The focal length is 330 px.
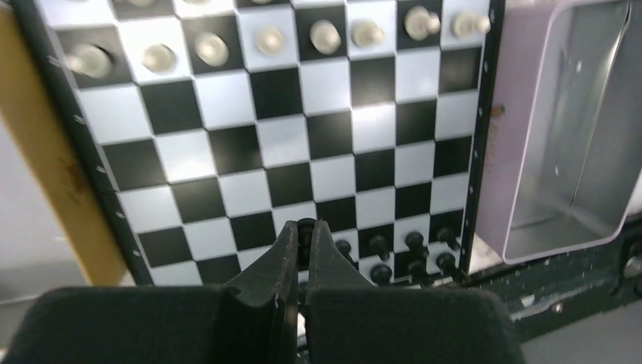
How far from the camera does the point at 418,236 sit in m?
0.275

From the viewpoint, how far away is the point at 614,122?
0.266 meters

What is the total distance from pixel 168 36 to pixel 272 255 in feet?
0.482

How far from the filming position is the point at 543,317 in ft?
1.283

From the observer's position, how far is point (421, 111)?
0.755 feet

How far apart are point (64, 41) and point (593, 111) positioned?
1.251 feet

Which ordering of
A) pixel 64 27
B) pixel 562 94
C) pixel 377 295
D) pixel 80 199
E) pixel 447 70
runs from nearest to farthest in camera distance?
1. pixel 377 295
2. pixel 64 27
3. pixel 80 199
4. pixel 447 70
5. pixel 562 94

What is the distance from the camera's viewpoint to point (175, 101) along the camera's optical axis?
19.4 centimetres

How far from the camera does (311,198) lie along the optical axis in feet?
0.791

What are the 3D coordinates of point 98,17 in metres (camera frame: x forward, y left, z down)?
(0.169, 0.118, -0.088)

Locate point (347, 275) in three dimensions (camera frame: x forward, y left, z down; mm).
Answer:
(83, -6, 23)

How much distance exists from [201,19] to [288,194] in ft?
0.396

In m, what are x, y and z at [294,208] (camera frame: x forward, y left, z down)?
(0.241, 0.022, 0.016)

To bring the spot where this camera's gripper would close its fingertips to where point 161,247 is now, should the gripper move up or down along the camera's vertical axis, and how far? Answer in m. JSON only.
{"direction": "down", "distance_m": 0.025}

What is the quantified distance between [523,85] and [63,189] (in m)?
0.286

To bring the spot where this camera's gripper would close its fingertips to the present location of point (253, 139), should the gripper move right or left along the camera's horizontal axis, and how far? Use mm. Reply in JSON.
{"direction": "left", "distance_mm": 38}

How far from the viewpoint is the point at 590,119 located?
280mm

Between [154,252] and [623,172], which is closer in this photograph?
[154,252]

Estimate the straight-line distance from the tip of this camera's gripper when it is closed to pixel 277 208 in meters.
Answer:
0.093

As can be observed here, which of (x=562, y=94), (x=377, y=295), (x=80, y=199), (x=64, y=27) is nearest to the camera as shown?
(x=377, y=295)

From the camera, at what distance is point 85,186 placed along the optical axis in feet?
0.661

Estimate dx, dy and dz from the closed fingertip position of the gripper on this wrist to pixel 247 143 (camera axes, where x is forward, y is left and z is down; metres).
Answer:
(0.065, 0.042, -0.046)

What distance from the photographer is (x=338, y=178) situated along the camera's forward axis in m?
0.238

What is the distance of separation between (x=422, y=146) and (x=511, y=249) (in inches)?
4.90

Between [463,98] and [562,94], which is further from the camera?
[562,94]

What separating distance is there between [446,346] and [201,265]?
0.798 ft

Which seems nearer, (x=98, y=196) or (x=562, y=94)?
(x=98, y=196)
